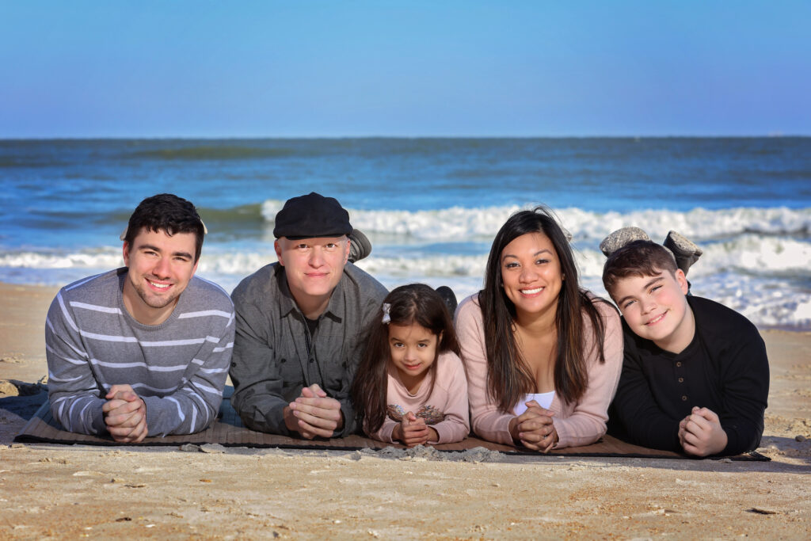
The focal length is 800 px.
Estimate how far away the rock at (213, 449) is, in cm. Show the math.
Endpoints: (200, 448), (226, 448)
Physical size ≈ 11.8 cm
Apparent size = 226 − 200 = 26 px
Distance from the camera = focal length × physical size / apparent size = 800 × 11.8 / 26 = 363.1 cm
